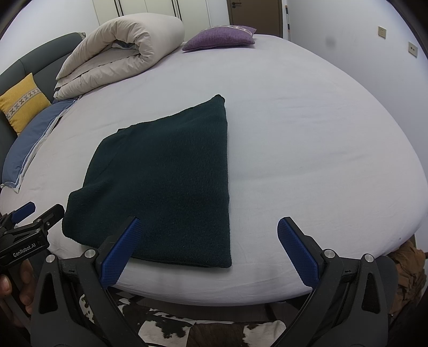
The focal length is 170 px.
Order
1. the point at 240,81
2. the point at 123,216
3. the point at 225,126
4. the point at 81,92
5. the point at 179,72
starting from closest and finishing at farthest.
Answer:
the point at 123,216
the point at 225,126
the point at 240,81
the point at 179,72
the point at 81,92

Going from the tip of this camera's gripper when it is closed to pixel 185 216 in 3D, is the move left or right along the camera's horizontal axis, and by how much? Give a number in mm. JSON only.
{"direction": "left", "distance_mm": 29}

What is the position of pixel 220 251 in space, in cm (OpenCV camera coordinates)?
(1.1, 8.3, 16.3)

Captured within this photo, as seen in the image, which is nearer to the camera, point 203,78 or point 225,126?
point 225,126

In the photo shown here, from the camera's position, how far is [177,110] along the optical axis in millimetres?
371

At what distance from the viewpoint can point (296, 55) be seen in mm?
566

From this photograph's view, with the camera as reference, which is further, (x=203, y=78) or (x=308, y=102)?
(x=203, y=78)

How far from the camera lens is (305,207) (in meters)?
0.191

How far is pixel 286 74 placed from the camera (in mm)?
430

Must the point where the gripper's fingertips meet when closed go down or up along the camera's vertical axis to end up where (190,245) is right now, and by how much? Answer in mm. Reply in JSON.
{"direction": "down", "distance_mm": 41}

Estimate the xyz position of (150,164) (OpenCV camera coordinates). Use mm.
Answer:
(-84, -12, 222)

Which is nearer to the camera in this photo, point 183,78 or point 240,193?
point 240,193

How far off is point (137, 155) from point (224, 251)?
189 mm

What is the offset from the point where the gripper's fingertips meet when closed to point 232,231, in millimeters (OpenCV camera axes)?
(26, 34, 62)

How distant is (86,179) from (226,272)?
10.71 inches

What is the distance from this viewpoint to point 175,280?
164 mm

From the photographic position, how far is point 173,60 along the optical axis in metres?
0.703

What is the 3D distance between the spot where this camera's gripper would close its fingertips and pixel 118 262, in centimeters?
7.8

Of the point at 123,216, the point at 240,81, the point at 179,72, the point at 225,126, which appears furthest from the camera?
the point at 179,72

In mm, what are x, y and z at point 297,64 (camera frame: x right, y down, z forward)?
(352, -441, 490)

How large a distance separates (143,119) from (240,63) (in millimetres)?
444

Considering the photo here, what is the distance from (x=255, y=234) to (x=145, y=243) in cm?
13.2

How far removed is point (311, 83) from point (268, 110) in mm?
247

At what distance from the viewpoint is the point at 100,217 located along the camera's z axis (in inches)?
7.45

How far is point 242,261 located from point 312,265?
0.398 feet

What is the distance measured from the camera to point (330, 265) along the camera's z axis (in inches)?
2.14

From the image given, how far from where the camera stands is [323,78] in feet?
1.299
